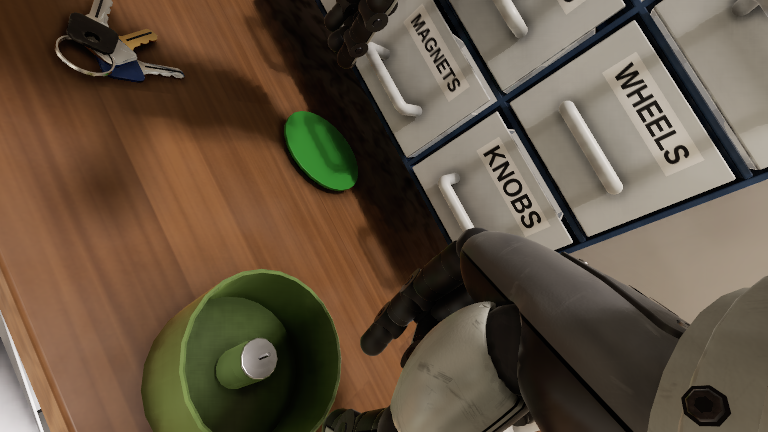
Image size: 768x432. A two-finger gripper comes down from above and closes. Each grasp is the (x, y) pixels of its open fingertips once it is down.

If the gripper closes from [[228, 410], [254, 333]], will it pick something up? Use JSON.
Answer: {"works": true}

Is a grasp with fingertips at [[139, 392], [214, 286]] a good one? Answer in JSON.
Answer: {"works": false, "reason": "misses"}

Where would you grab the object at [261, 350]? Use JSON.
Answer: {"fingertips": [[226, 327], [248, 410]]}

